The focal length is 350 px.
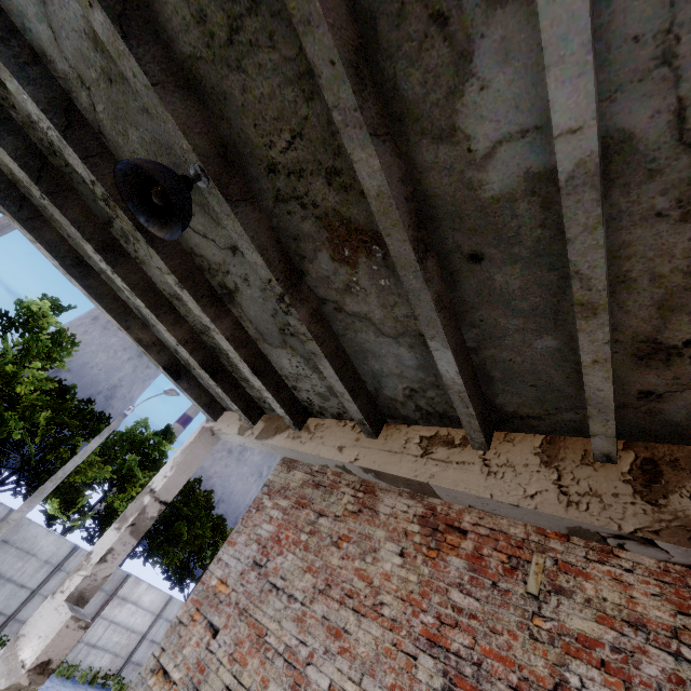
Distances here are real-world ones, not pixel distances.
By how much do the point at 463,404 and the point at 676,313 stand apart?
1.55m

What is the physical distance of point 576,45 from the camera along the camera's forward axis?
53.9 inches

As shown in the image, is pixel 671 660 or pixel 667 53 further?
pixel 671 660

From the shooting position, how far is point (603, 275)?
1898 millimetres

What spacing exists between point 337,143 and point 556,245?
1.55 m

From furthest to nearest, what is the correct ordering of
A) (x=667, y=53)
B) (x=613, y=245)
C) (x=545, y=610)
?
(x=545, y=610) → (x=613, y=245) → (x=667, y=53)

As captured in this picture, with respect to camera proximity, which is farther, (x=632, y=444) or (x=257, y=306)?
(x=257, y=306)

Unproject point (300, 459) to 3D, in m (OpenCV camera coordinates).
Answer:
(-0.63, 1.59, 4.82)

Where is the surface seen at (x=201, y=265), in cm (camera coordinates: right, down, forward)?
(-156, -87, 373)

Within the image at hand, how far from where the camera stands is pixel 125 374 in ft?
249

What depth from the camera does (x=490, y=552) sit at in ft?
11.2

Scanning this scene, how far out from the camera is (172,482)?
5484 mm

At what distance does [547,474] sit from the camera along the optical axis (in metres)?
2.99

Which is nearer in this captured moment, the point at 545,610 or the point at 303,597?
the point at 545,610

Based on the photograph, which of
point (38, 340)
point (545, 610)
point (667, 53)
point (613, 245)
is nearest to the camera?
point (667, 53)

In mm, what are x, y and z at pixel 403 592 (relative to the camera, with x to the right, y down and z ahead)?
(582, 2485, 3480)

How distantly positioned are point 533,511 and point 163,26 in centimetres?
442

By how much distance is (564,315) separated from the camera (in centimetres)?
245

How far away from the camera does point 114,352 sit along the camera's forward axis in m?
74.4

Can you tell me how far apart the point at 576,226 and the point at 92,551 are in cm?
673

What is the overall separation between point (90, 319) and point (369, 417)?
9172cm

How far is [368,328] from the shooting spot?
3340 millimetres

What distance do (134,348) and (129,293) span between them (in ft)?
281
